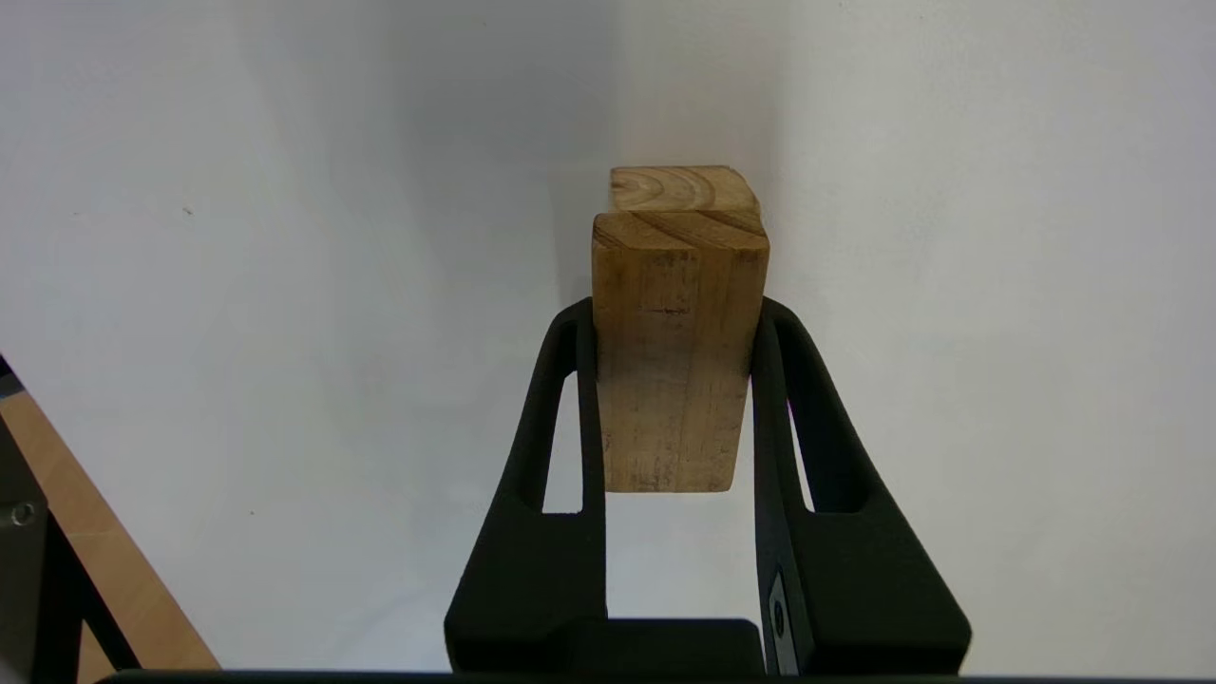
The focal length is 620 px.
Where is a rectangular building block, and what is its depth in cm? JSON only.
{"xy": [677, 365], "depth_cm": 12.4}
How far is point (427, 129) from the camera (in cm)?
13.6
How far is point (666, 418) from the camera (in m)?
0.132
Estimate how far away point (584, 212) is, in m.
0.148
